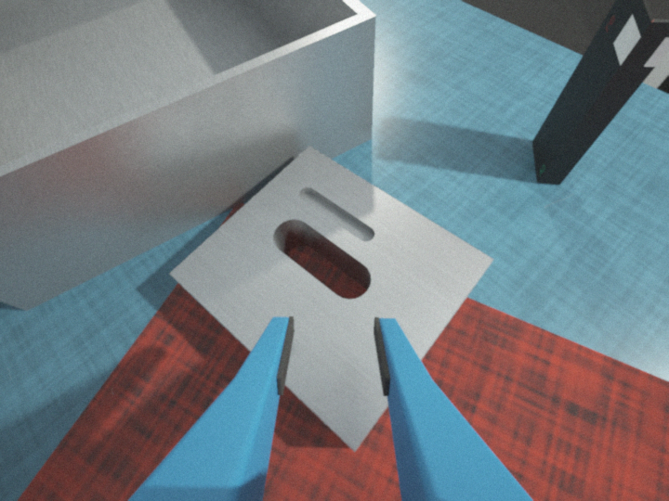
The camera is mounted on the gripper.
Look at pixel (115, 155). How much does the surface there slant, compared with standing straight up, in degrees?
0
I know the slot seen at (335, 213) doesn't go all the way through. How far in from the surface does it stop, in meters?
0.006
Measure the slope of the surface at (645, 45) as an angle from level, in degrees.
90
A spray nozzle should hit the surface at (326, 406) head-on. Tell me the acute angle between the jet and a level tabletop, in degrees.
90
